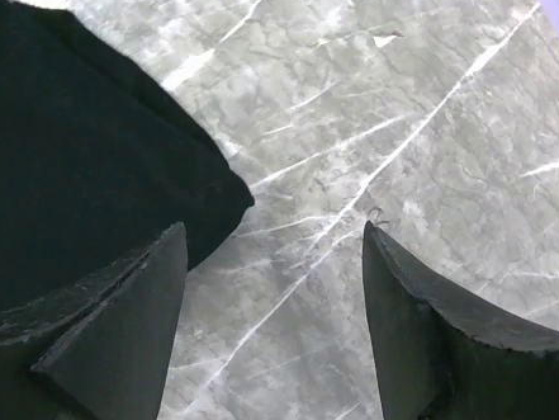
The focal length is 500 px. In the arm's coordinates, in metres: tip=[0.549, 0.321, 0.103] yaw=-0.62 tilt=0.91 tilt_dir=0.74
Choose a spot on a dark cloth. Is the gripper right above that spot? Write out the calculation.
Dark cloth: at (33, 157)
Where the gripper would land: (234, 218)
Offset right in the picture ≈ -0.082 m
Offset up in the picture ≈ 0.025 m
Picture right, in the arm's axes = (cos(yaw), sin(yaw)) = (cos(-0.62), sin(-0.62)) = (0.814, -0.581)
Picture up, in the arm's axes = (-sin(yaw), cos(yaw)) = (0.581, 0.814)
Move = offset right * picture right + offset up * picture up = -0.082 * (0.814, -0.581) + 0.025 * (0.581, 0.814) = (-0.052, 0.068) m
Target = tip + move = (0.549, 0.321) + (-0.052, 0.068) = (0.497, 0.389) m
Length of the move = sqrt((-0.052)^2 + 0.068^2) = 0.086 m
Lined up (within 0.02 m)? 0.086 >= 0.02, so no
